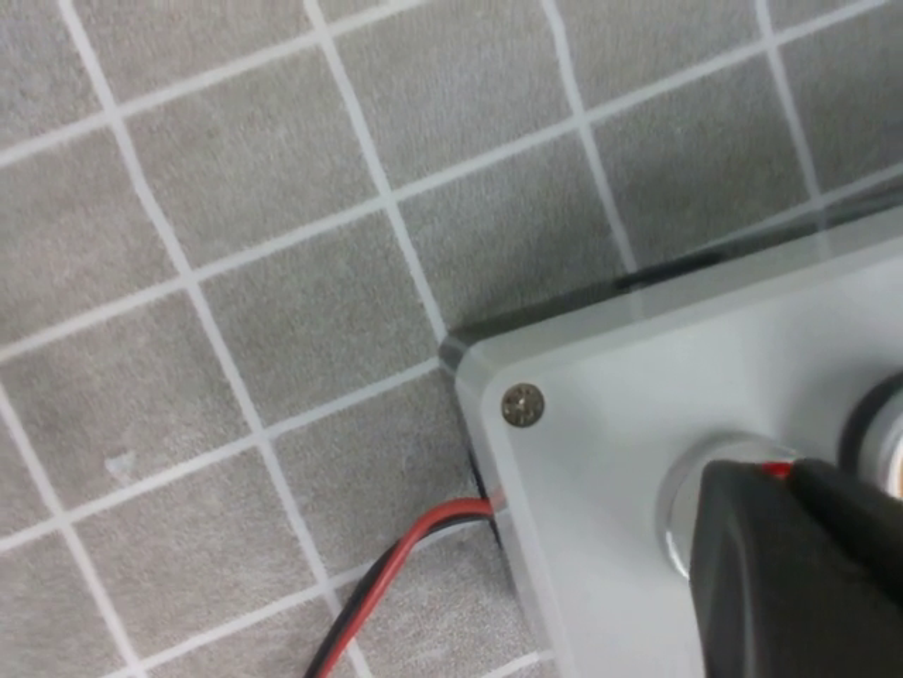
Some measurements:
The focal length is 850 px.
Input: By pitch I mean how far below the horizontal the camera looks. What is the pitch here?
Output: 80 degrees
